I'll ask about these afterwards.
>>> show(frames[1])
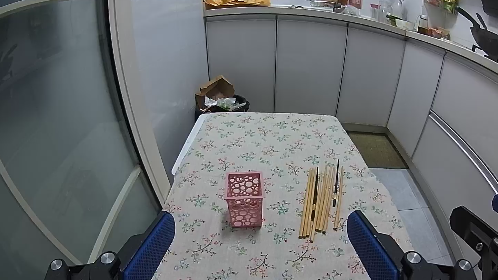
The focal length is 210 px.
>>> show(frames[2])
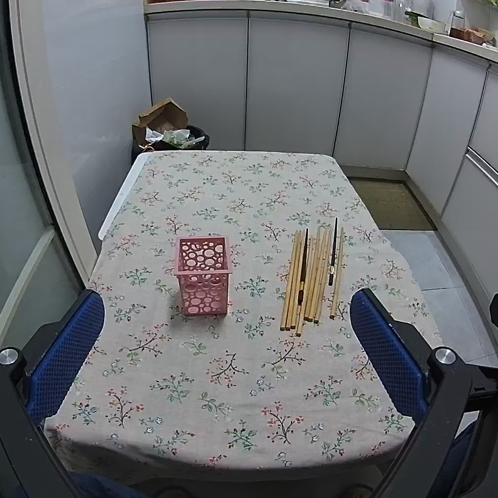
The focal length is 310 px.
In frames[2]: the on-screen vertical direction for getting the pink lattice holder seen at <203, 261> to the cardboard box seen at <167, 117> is up
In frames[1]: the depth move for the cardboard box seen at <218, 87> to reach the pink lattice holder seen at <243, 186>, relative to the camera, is closer
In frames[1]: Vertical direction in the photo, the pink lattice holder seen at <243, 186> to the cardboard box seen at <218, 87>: up.
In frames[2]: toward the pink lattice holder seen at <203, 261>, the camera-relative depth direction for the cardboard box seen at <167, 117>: closer
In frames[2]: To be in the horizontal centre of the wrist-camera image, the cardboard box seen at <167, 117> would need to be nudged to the right.
